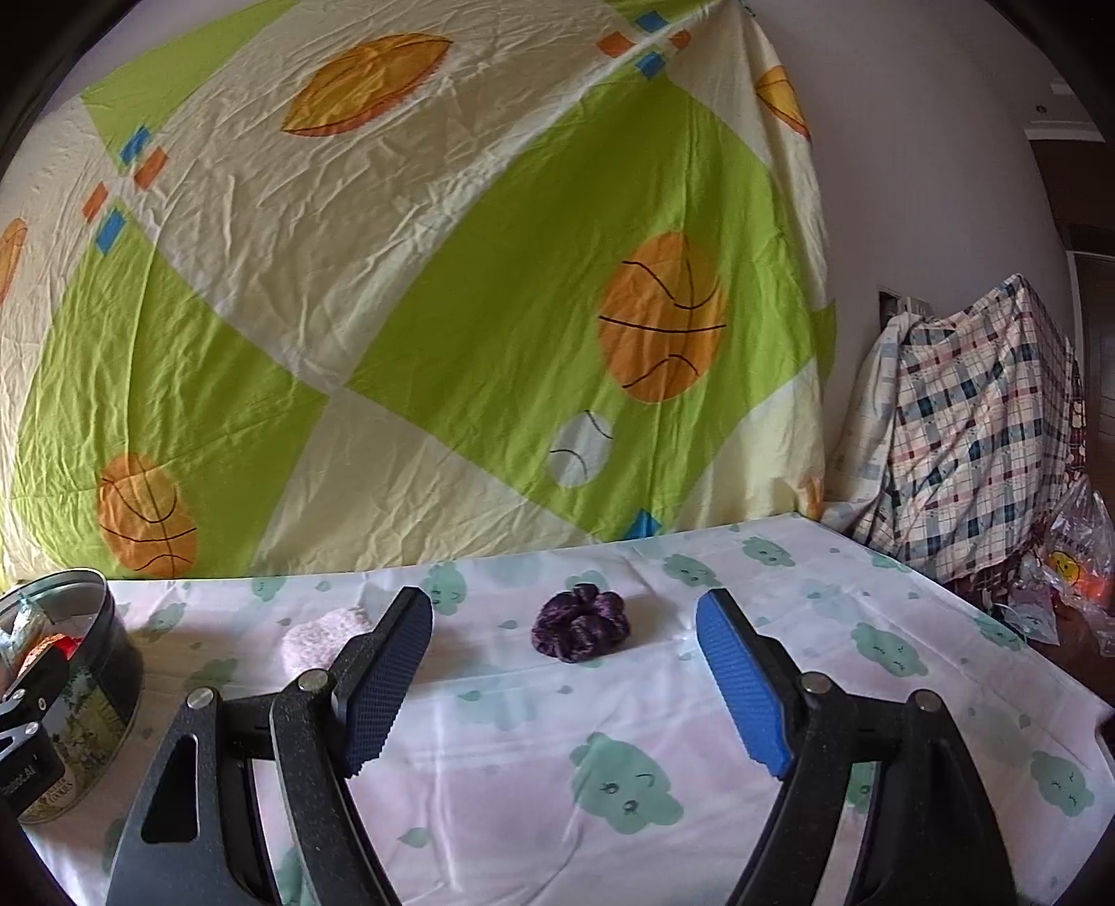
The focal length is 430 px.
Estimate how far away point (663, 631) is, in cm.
28.4
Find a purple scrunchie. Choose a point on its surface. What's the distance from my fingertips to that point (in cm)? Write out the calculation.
Where the fingertips would meet: at (566, 597), depth ≈ 12.9 cm
Purple scrunchie: at (582, 622), depth ≈ 26.5 cm
Ahead = object depth - fingertip depth = 26.5 - 12.9 = 13.6 cm
Right of the fingertips ≈ 1.2 cm
Down from the fingertips ≈ 5.5 cm
Straight-line distance = √(ahead² + right² + down²) = √(13.6² + 1.2² + 5.5²) = 14.7 cm
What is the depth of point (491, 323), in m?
0.345
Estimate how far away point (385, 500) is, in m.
0.369
